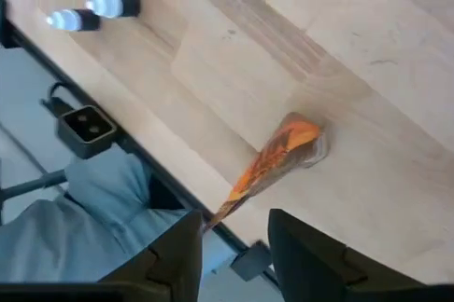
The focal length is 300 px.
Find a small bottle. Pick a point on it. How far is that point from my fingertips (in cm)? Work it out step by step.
Where the fingertips would meet: at (234, 220), depth ~ 10.9 cm
Small bottle: at (76, 20), depth ~ 26.5 cm
Forward = object depth - fingertip depth = 26.5 - 10.9 = 15.6 cm
Right of the fingertips ~ -12.5 cm
Down from the fingertips ~ -15.1 cm
Distance = sqrt(forward**2 + right**2 + down**2) = sqrt(15.6**2 + (-12.5)**2 + (-15.1)**2) = 25.1 cm
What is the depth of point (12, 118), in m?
1.943
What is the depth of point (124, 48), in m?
0.286
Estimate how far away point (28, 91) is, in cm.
173.1
